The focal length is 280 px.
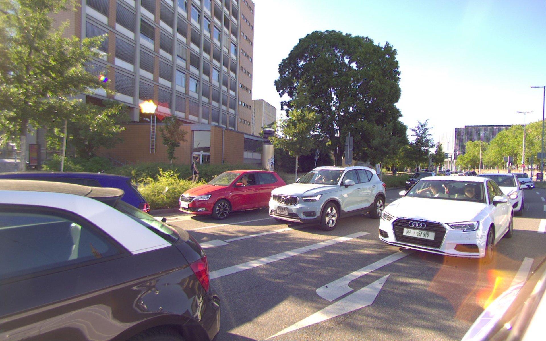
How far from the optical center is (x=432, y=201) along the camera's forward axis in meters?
5.18

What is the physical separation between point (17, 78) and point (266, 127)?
16.5 m

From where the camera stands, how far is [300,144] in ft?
52.5

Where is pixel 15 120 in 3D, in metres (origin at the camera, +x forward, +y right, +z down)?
(7.42, -6.67, -1.17)

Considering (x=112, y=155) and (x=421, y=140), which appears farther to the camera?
(x=421, y=140)

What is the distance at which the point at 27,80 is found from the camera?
307 inches

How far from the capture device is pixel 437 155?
156 ft

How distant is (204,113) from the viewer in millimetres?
47773

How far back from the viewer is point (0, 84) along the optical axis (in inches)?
275

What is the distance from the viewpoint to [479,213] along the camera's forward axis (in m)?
4.55

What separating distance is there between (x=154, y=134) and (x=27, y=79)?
21.2 m

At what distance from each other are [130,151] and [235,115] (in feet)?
104

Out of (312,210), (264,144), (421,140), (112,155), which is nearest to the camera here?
(312,210)

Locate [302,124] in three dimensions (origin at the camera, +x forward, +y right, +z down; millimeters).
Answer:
(14468, 1675, -2100)

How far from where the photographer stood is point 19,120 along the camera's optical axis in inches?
315

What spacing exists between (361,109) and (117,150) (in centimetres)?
2713

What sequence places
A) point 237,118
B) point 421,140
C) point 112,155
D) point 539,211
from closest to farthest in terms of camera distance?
1. point 539,211
2. point 112,155
3. point 421,140
4. point 237,118

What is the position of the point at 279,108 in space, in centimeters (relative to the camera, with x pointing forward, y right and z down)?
(1507, 54, -300)

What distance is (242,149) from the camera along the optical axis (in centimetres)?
3267

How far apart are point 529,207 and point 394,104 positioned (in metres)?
22.9

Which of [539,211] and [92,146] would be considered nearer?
[539,211]

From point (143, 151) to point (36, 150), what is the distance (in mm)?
8496
